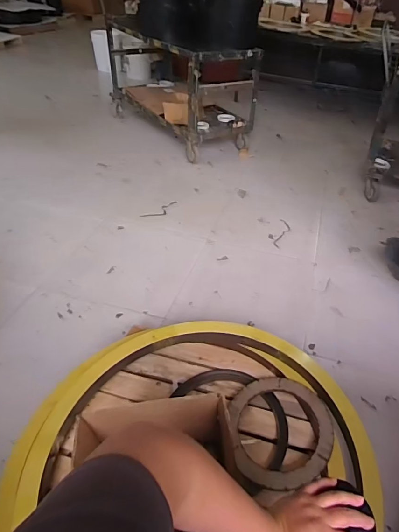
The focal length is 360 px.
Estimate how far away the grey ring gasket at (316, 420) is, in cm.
109.8
